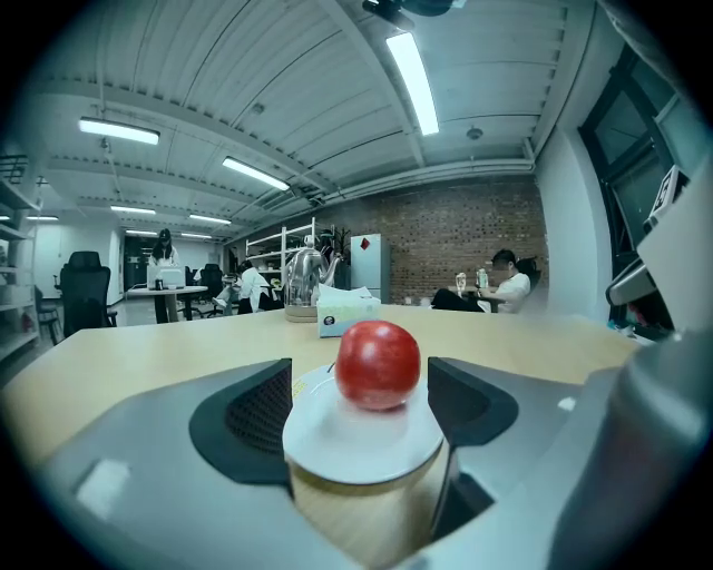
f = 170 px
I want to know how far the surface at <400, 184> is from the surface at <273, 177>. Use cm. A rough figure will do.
I get 213cm.
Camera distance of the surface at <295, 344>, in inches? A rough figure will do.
11in, roughly.
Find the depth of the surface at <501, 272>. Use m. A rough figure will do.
Around 1.30m.
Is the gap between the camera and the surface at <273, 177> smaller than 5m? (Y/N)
Y
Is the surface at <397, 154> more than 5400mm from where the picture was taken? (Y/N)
N
